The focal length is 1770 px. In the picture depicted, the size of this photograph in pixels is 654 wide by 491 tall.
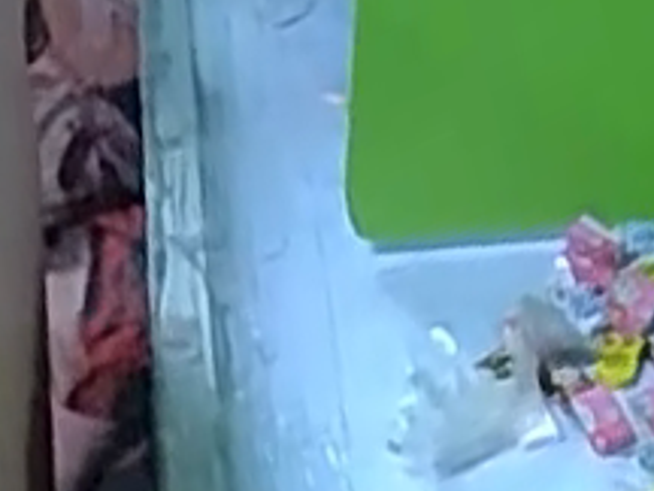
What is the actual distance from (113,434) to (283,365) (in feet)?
1.92

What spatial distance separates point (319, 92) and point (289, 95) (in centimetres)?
2.8

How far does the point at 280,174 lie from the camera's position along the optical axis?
865 millimetres

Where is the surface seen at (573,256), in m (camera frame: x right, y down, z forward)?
(0.110, 0.005, 0.784)

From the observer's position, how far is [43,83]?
115.9 cm

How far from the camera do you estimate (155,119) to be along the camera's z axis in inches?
35.05

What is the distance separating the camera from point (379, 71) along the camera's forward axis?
1.07m

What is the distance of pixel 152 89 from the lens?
3.016 feet

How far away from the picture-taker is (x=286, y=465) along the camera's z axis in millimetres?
706

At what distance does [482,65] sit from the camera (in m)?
1.08

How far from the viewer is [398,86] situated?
108.8cm

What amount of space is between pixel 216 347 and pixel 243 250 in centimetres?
6.9

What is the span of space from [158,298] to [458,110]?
380 mm

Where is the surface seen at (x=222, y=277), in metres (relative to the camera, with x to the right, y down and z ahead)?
(-0.046, 0.014, 0.795)

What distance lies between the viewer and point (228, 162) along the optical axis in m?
0.87

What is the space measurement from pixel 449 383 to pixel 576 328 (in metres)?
0.07

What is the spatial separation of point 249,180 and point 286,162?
2.4 cm

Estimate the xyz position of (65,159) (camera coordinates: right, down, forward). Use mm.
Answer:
(-170, -57, 1179)
